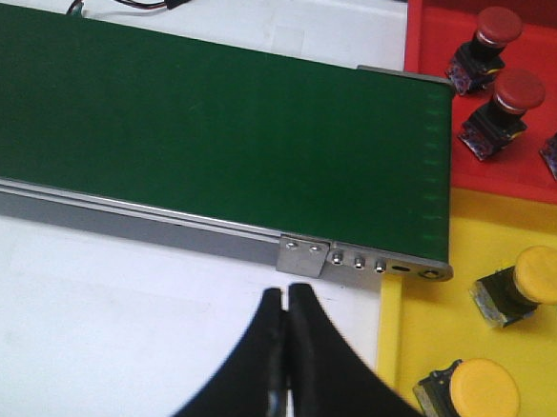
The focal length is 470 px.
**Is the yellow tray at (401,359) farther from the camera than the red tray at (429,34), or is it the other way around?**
Farther: the red tray

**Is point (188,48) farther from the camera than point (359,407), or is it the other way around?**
Farther: point (188,48)

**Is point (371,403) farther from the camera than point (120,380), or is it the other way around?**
Farther: point (120,380)

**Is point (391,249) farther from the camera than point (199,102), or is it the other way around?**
Farther: point (199,102)

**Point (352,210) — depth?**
Somewhere near 0.314 m.

